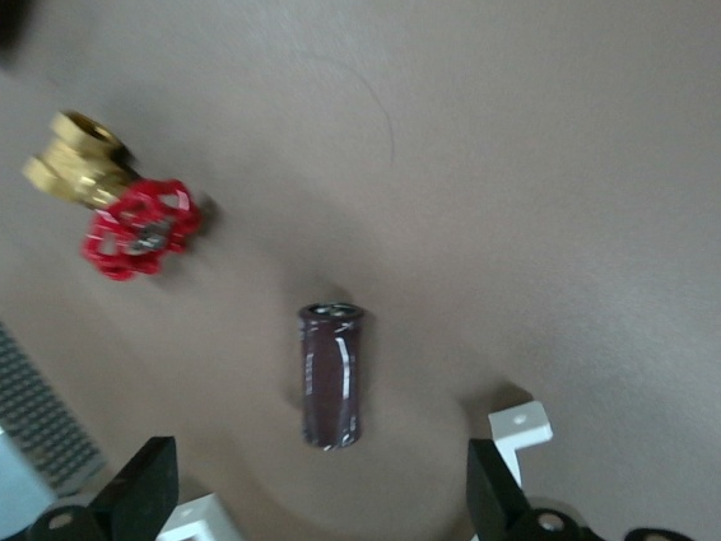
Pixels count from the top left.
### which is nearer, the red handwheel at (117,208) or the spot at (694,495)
red handwheel at (117,208)

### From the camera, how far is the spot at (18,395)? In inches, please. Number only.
9.5

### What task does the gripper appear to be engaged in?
Possibly approaching objects to pick one up

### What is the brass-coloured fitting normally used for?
It is a valve, normally used to control the flow of a fluid through a pipe.

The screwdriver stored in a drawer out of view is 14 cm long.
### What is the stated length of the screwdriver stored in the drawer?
14 cm

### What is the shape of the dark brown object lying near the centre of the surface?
It is a cylinder.

